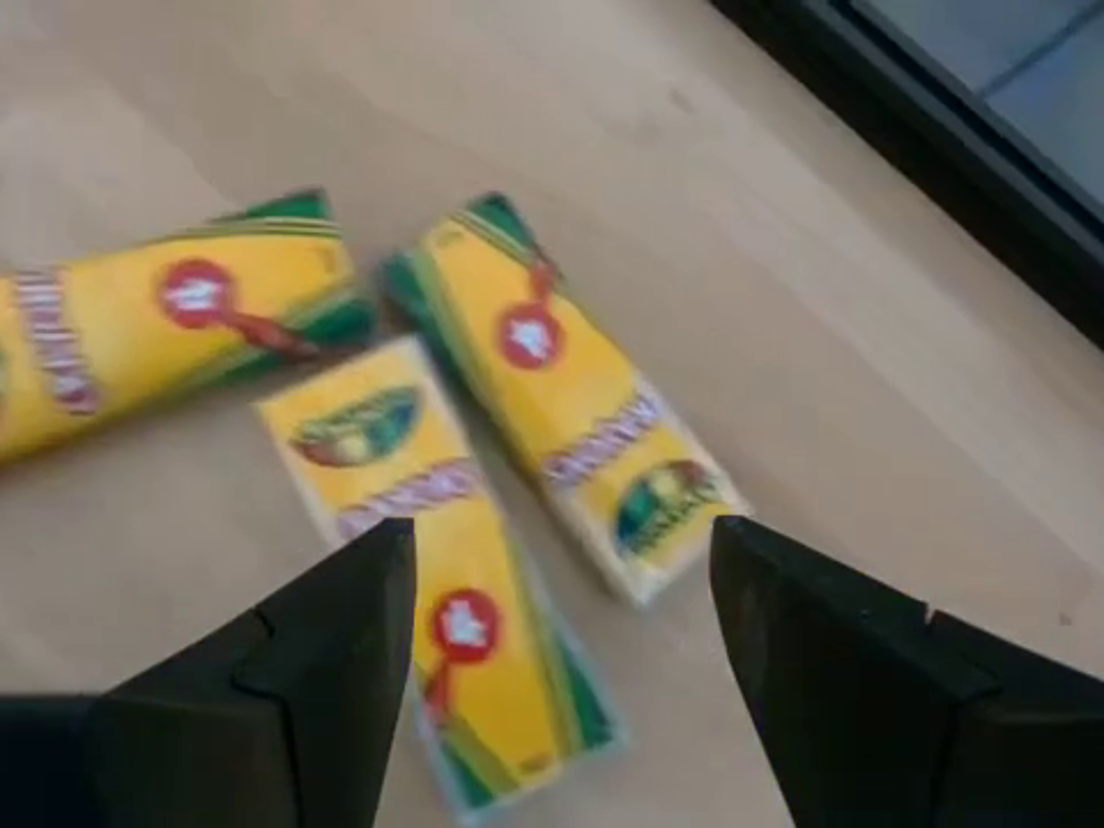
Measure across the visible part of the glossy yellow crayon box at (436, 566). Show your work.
Actual size ~ 9.4 cm
Endpoints: (337, 368), (544, 783)
Size in the image = sqrt((544 - 337)**2 + (783 - 368)**2) = 464 px
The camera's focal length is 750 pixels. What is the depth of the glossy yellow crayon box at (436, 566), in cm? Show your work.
Distance from the camera = focal length * actual size / size in the image = 750 * 9.4 / 464 = 15.2 cm
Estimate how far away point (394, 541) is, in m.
0.095
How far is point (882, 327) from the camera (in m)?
0.206
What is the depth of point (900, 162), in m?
0.222
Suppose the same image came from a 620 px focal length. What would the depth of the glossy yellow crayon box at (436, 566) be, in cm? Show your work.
Distance from the camera = focal length * actual size / size in the image = 620 * 9.4 / 464 = 12.6 cm
